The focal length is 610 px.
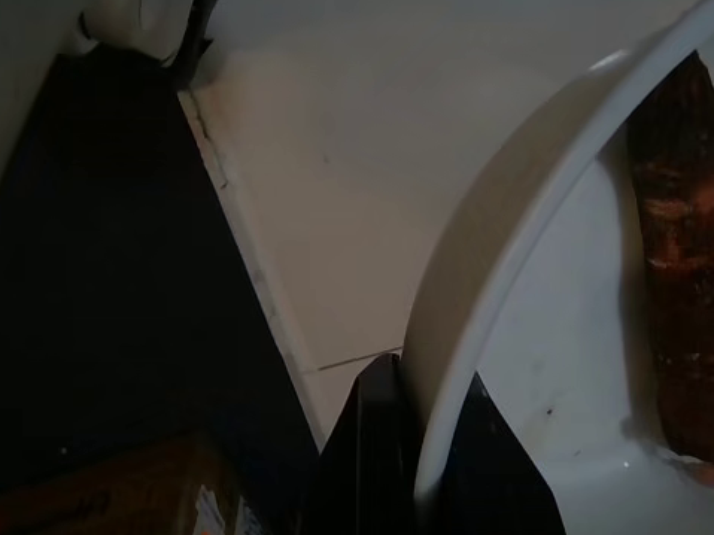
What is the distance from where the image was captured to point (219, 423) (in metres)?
0.39

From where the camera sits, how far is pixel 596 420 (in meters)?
0.14

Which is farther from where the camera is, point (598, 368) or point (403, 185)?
point (403, 185)

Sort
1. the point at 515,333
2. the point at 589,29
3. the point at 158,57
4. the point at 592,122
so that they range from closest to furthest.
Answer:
the point at 592,122, the point at 515,333, the point at 158,57, the point at 589,29

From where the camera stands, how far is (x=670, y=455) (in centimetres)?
15.1

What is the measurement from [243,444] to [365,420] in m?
0.34

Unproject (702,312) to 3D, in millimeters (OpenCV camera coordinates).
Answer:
(71, 9, 123)

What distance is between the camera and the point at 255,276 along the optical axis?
33.8cm

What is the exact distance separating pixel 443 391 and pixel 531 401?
0.227 ft

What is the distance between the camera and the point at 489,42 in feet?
0.95

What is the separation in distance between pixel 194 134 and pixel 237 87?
0.107 feet

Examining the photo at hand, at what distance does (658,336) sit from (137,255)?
270mm

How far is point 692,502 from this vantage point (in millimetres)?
149

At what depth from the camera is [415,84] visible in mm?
296

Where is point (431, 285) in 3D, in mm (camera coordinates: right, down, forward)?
(11, 3, 88)

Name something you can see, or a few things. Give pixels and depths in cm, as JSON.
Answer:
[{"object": "white bowl", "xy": [535, 212], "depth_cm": 6.2}]

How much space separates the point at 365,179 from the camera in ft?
1.04

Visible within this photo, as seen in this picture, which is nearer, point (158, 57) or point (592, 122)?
point (592, 122)
